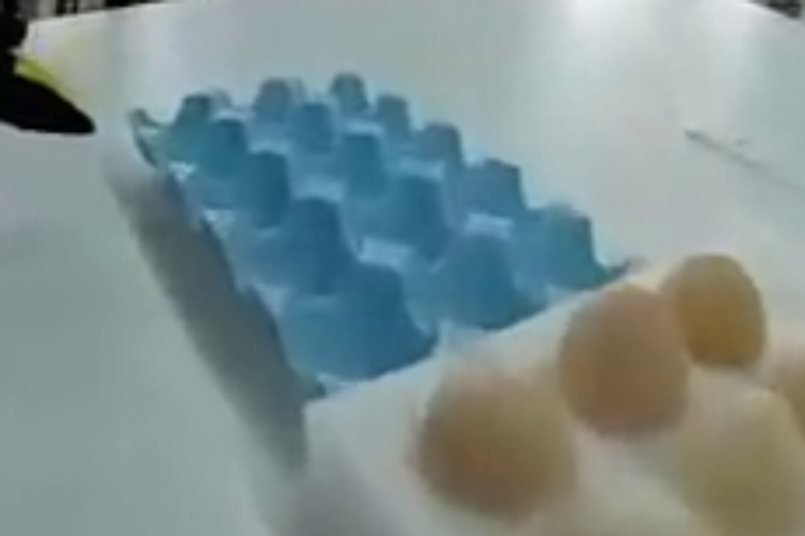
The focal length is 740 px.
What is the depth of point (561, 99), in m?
0.523
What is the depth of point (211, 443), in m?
0.219
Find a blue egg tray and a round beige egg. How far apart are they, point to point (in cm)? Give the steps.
Blue egg tray: pixel (386, 246), depth ≈ 26.6 cm
Round beige egg: pixel (628, 369), depth ≈ 20.2 cm
Difference across the image ≈ 7.9 cm
Depth difference = 26.6 - 20.2 = 6.4 cm
Distance = sqrt(difference across the image^2 + depth difference^2) = sqrt(7.9^2 + 6.4^2) = 10.2 cm
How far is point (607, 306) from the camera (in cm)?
21.5
